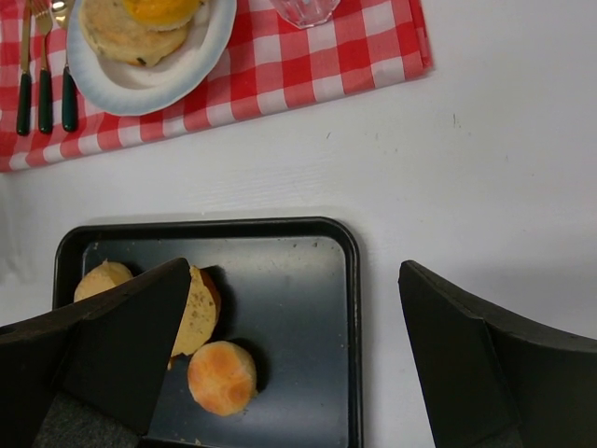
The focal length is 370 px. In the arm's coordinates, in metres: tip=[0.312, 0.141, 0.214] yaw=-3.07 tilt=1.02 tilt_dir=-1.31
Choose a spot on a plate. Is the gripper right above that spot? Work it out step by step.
Plate: at (140, 94)
Where the gripper would land: (367, 267)
Offset right in the picture ≈ -0.224 m
Offset up in the picture ≈ 0.177 m
Picture right, in the arm's axes = (cos(yaw), sin(yaw)) = (cos(-3.07), sin(-3.07)) = (-0.997, -0.072)
Picture up, in the arm's axes = (-sin(yaw), cos(yaw)) = (0.072, -0.997)
Move = offset right × picture right + offset up × picture up = -0.224 × (-0.997, -0.072) + 0.177 × (0.072, -0.997) = (0.236, -0.160) m
Target = tip + move = (0.312, 0.141) + (0.236, -0.160) = (0.548, -0.019) m
Distance to move = √(0.236² + (-0.160)²) = 0.285 m
Lined up (within 0.02 m)? 0.285 ≥ 0.02, so no
